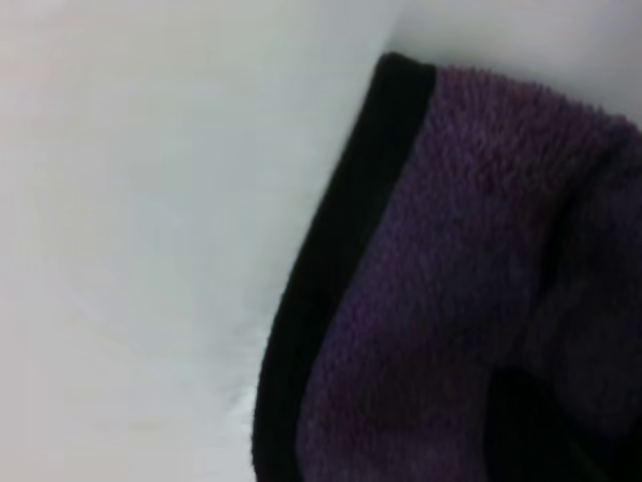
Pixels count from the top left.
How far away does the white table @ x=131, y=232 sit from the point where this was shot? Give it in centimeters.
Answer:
Its depth is about 12.8 cm.
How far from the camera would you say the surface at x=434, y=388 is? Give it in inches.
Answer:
Roughly 4.7 in from the viewpoint.
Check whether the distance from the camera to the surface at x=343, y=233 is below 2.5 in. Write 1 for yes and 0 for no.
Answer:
0
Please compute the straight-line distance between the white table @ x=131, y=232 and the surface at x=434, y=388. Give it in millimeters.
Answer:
About 70 mm.
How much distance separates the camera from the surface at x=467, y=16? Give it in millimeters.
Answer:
About 110 mm.
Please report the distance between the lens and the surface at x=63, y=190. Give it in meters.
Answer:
Around 0.128 m.
